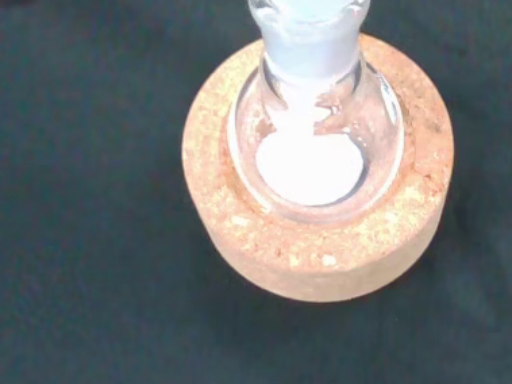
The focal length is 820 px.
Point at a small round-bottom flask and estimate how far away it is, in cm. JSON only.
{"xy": [316, 135], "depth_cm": 22.4}
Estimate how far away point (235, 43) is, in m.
0.282
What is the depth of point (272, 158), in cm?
23.5
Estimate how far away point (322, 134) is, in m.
0.224
